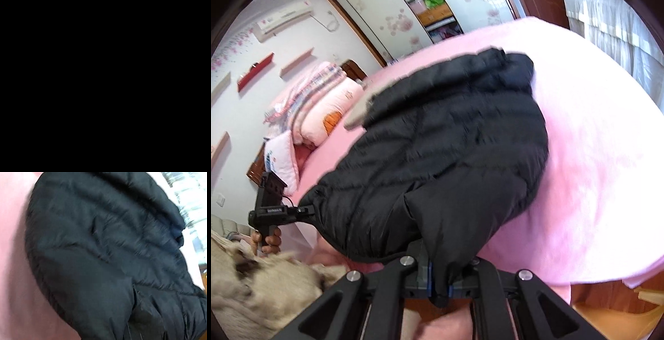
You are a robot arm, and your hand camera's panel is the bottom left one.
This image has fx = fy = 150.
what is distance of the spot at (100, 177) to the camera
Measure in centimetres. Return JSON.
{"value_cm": 28}
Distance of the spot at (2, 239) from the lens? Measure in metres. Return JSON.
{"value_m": 0.16}
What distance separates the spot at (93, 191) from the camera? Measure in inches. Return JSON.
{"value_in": 9}
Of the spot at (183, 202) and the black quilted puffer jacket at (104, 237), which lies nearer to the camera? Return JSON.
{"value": "black quilted puffer jacket at (104, 237)"}
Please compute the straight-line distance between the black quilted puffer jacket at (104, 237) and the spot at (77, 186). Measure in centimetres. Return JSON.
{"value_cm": 9}
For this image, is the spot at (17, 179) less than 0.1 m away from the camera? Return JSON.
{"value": false}
